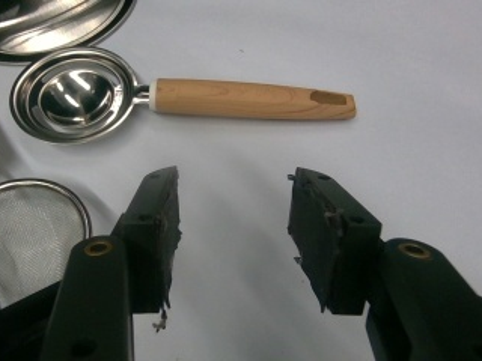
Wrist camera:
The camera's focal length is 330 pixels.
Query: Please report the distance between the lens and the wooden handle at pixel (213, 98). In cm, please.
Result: 18.7 centimetres
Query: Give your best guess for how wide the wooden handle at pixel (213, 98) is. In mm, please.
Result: 20 millimetres
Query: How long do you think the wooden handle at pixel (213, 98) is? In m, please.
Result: 0.119 metres
